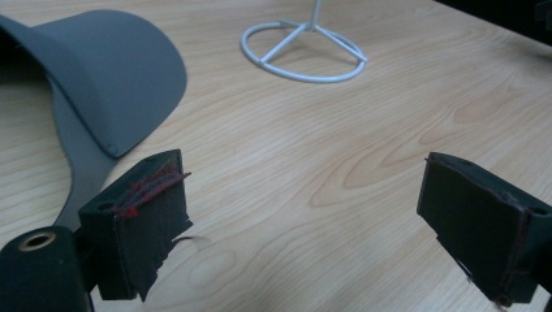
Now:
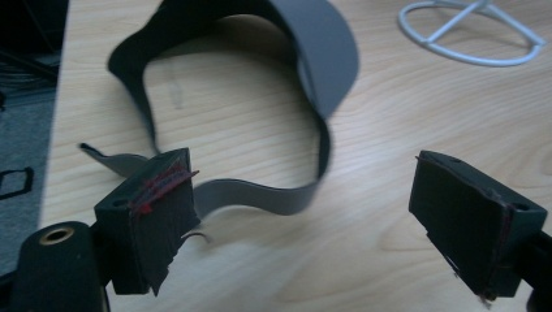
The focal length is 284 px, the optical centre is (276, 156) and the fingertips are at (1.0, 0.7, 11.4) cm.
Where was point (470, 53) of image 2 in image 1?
[303, 72]
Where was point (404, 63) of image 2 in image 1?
[235, 84]
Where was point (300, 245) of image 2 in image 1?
out of view
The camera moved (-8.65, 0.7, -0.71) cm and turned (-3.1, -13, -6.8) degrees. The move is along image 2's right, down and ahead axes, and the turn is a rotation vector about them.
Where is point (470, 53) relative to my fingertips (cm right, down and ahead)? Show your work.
Same point in image 1: (303, 72)
Lens distortion: small
With the camera's turn undone = (303, 72) rotated by (3.1, 13, 6.8) degrees = (383, 58)
Disparity in x = 383 - 470 = -87 px
Pixels from centre = 383 - 276 = 107 px
Depth = (focal length × move right - pixels from centre × move ahead) / disparity = (284 × (-8.65) - 107 × (-0.71)) / (-87) = (-2456.6 - (-75.97)) / (-87) = -2380.63 / (-87) = 27.4 cm
Right of the camera ≈ 19.0 cm
Down from the camera ≈ -10.1 cm
Offset = (right, down, depth) - fingertips = (19.0, -10.1, 27.4) - (1.0, 0.7, 11.4) = (18.0, -10.8, 16.0) cm
Between the fingers? no
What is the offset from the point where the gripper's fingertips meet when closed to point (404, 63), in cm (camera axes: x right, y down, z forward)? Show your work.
Same point in image 1: (235, 84)
Lens distortion: small
With the camera's turn undone = (235, 84) rotated by (3.1, 13, 6.8) degrees = (309, 67)
Disparity in x = 309 - 404 = -95 px
Pixels from centre = 309 - 276 = 33 px
Depth = (focal length × move right - pixels from centre × move ahead) / disparity = (284 × (-8.65) - 33 × (-0.71)) / (-95) = (-2456.6 - (-23.43)) / (-95) = -2433.17 / (-95) = 25.6 cm
Right of the camera ≈ 11.7 cm
Down from the camera ≈ -8.6 cm
Offset = (right, down, depth) - fingertips = (11.7, -8.6, 25.6) - (1.0, 0.7, 11.4) = (10.7, -9.3, 14.2) cm
Between the fingers? no
